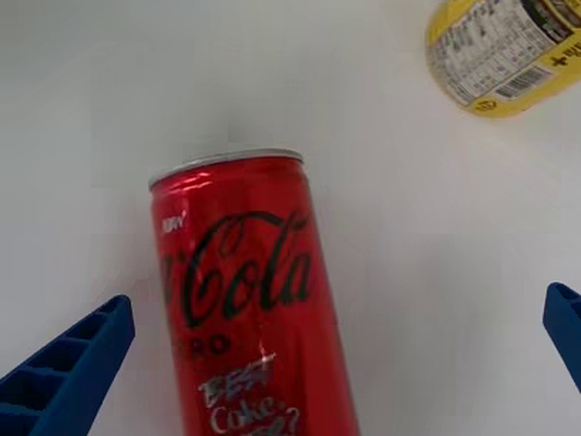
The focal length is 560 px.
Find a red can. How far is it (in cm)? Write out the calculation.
Location: (267, 403)
Endpoints: (174, 357), (338, 333)
Size in pixels = sqrt((338 - 174)^2 + (357 - 333)^2) = 166 px
Actual size: about 4.9 cm
Depth = focal length * actual size / size in pixels = 560 * 4.9 / 166 = 16.5 cm
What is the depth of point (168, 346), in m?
0.195
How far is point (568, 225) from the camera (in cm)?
26.4
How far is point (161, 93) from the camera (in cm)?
21.9
